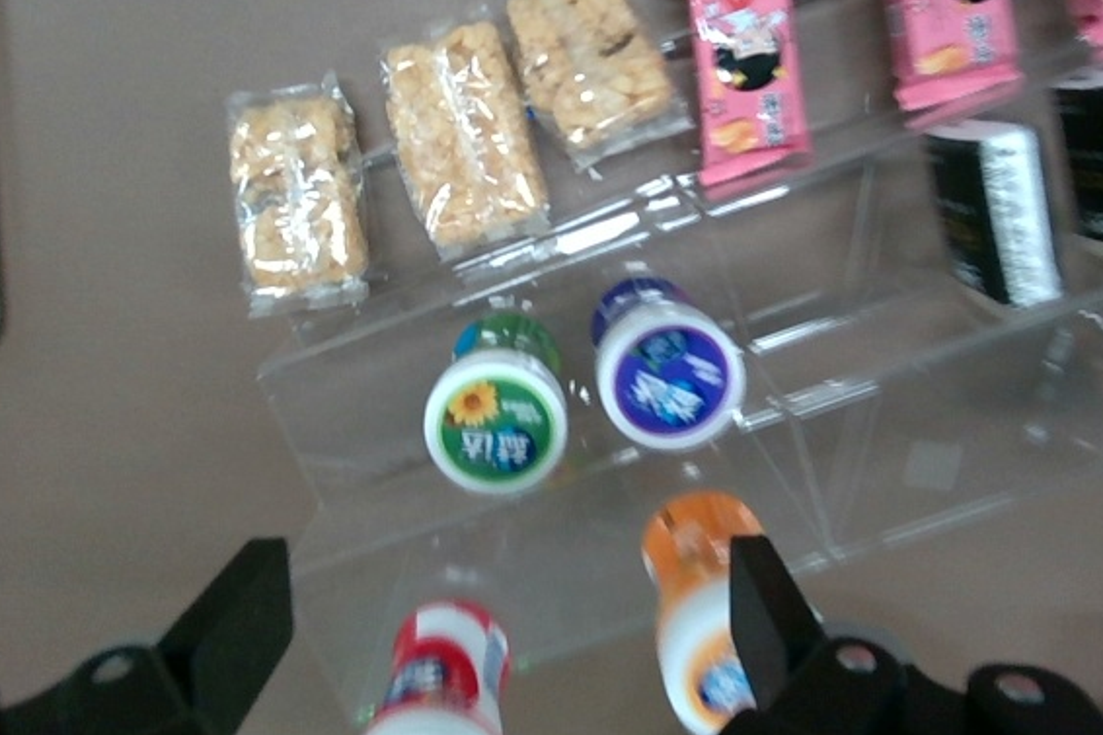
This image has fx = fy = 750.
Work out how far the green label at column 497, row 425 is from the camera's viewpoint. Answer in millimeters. 288 millimeters or so.
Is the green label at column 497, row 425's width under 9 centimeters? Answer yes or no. yes
